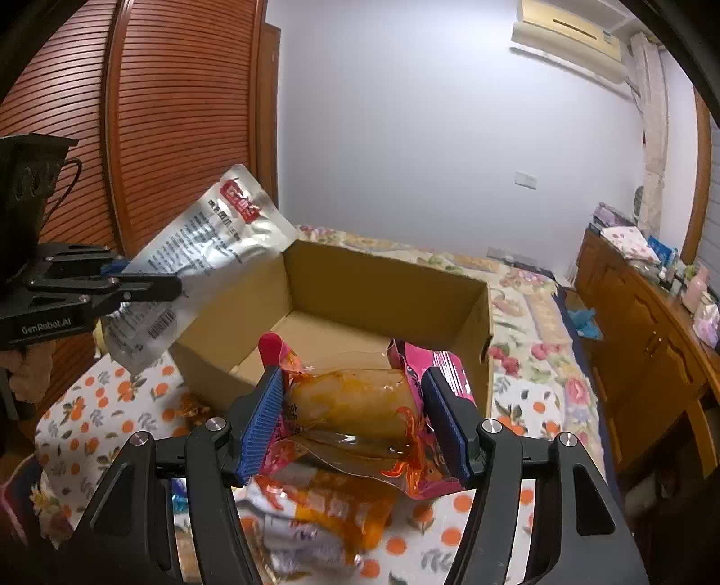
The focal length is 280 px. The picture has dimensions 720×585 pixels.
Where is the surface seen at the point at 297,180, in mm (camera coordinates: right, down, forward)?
(-468, -984, 2149)

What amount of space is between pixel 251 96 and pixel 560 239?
2.190m

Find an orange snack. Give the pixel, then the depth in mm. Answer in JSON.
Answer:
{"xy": [356, 401], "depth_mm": 90}

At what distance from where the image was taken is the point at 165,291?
155 millimetres

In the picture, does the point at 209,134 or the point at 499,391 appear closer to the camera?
the point at 499,391

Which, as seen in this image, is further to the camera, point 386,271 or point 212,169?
point 212,169

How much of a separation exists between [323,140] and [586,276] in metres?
2.226

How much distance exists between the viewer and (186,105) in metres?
0.664

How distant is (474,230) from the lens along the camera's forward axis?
1883mm

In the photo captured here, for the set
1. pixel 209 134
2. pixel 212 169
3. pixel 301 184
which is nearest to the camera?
pixel 209 134

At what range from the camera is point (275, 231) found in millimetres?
201

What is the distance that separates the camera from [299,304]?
44.8 cm

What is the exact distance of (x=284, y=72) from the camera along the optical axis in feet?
5.402

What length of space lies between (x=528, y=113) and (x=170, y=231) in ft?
6.904

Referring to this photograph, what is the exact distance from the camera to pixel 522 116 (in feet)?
4.296

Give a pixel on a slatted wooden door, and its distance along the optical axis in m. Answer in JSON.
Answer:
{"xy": [158, 135], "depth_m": 0.617}

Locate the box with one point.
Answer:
(468,324)

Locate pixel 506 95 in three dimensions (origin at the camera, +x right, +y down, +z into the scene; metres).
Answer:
(1.035, -1.359, 1.271)

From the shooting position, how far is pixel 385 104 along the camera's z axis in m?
1.605

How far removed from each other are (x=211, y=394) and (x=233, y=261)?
0.488ft
